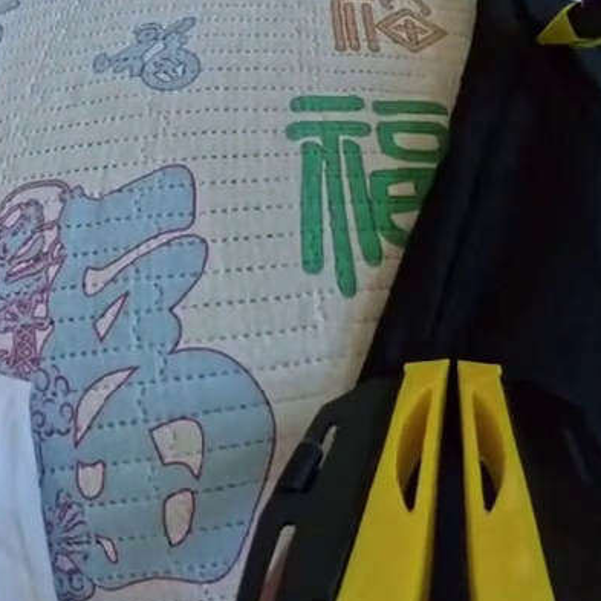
The point at x=199, y=116 is at a depth of twenty-one centimetres.
Of the pair the point at x=286, y=367 and the point at x=288, y=170, the one farther out is the point at x=288, y=170.
The range from the camera to the point at x=450, y=201 is twenty centimetres.
Between the point at x=230, y=381 and the point at x=555, y=130, the nearer to the camera turns out to be the point at x=230, y=381.
The straight-line distance between the point at x=450, y=201 and the point at x=286, y=367 is eleven centimetres.
The distance between the camera and the point at x=334, y=190 comes out to twenty-one centimetres.
